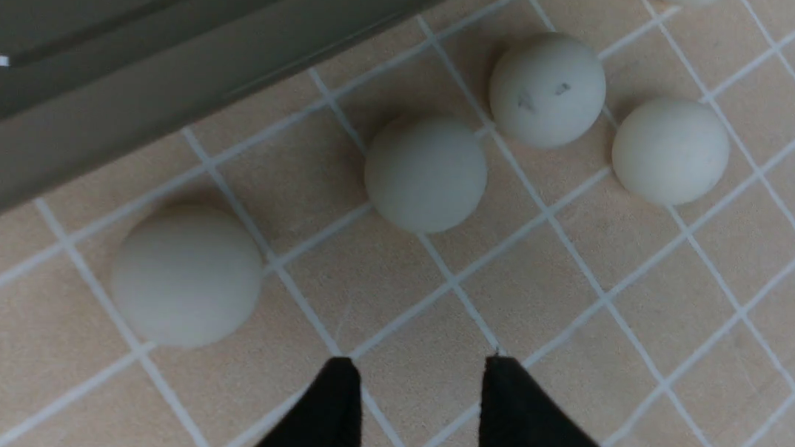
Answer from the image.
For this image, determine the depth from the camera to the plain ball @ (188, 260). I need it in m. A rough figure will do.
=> about 0.18 meters
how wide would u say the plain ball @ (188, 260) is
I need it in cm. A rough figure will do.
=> about 4 centimeters
